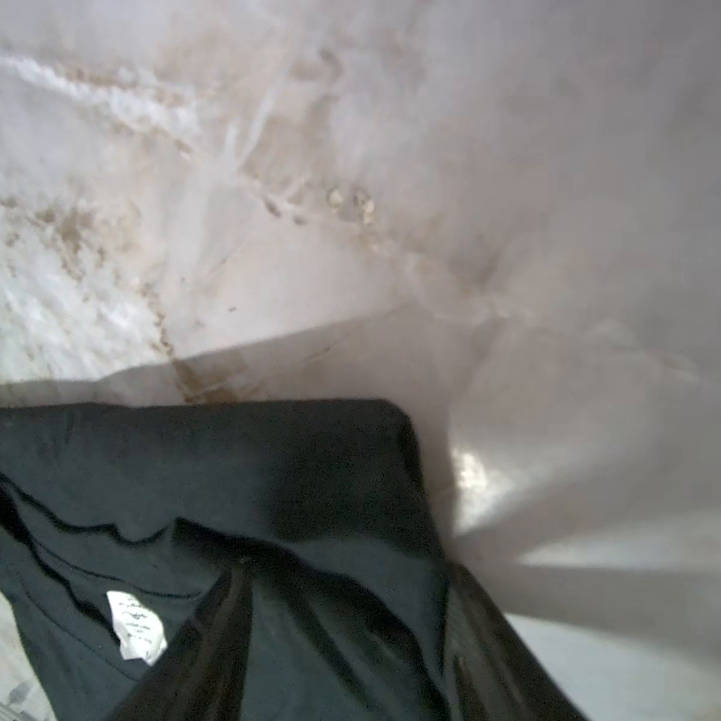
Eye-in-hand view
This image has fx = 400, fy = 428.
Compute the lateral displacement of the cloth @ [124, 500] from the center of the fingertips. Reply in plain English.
The left/right gap between the gripper fingers and the cloth @ [124, 500] measures 7.0 centimetres left.
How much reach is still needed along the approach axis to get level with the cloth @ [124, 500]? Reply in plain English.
The gripper's remaining advance to be level with the cloth @ [124, 500] is 3.1 centimetres.
